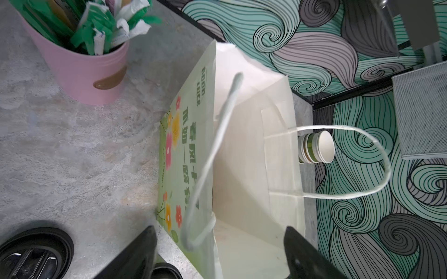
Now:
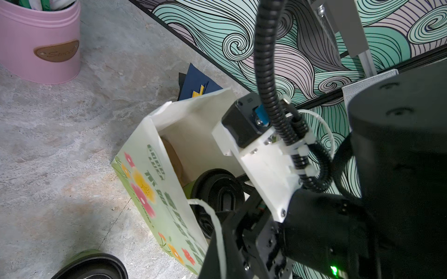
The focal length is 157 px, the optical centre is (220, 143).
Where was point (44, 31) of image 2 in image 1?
[103, 69]
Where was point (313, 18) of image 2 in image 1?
[365, 1]
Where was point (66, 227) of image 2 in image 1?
[126, 231]
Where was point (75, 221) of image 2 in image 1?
[132, 226]
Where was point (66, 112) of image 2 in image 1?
[117, 129]
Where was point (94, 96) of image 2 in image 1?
[137, 111]
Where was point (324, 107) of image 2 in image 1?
[365, 98]
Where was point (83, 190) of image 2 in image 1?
[136, 199]
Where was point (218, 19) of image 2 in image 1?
[251, 11]
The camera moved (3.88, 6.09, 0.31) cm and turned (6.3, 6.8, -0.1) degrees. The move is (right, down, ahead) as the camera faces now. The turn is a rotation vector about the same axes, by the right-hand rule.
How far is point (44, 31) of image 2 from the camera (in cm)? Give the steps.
In image 1: (103, 69)
Lens distortion: small, but non-square pixels can throw off triangulation
Depth ≈ 19.6 cm
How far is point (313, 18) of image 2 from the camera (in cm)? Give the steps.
In image 1: (365, 1)
Lens distortion: small, but non-square pixels can throw off triangulation
Depth ≈ 47.7 cm
